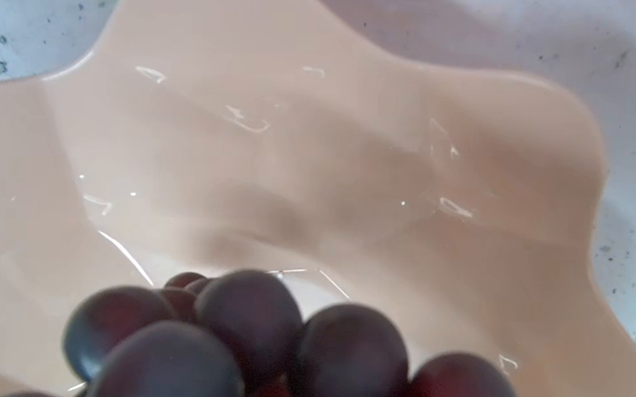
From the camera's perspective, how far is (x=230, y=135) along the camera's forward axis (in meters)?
0.164

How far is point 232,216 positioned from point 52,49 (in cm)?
9.0

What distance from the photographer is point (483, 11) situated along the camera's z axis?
174 mm

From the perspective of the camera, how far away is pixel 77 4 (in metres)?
0.187

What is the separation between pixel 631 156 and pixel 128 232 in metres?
0.204

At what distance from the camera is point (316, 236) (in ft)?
0.557

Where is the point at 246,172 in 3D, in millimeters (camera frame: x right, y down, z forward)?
(-25, -7, 166)

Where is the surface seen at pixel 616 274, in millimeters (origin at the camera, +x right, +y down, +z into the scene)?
(131, 32, 175)

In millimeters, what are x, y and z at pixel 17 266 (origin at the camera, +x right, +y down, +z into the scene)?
(-101, 24, 159)

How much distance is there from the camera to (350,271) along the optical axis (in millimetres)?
172

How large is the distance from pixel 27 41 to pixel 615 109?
0.230 metres

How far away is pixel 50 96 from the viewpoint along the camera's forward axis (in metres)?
0.164

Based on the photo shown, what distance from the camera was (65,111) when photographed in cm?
16.6

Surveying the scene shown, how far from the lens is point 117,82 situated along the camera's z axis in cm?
16.2

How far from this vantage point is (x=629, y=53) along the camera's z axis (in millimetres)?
170
